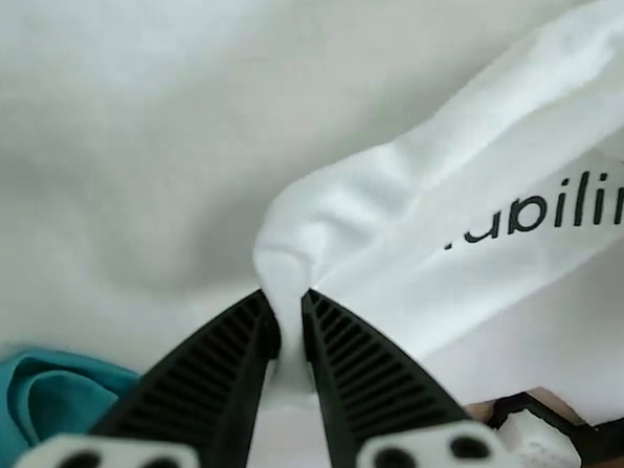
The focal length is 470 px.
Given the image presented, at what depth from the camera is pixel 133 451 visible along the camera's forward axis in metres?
0.072

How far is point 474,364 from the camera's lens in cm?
22.0

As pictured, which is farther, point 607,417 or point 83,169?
point 607,417

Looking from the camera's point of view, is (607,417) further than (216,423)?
Yes

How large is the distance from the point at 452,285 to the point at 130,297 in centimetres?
11.9

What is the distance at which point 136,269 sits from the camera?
0.167 metres

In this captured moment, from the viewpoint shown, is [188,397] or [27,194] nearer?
[188,397]

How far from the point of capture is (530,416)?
242 millimetres

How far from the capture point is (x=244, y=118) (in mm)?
139

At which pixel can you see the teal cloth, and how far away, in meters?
(37, 399), 0.186 meters

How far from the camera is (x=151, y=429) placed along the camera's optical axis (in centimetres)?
8.2

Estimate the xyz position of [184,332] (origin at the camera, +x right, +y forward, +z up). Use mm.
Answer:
(-50, 188, -39)

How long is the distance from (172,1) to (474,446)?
0.119 m

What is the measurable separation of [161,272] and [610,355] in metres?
0.210

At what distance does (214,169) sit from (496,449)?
10.9 centimetres

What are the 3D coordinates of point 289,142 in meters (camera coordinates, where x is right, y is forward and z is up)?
(-0.007, 0.145, 0.028)

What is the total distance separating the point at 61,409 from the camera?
0.630 feet

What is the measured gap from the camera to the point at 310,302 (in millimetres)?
126
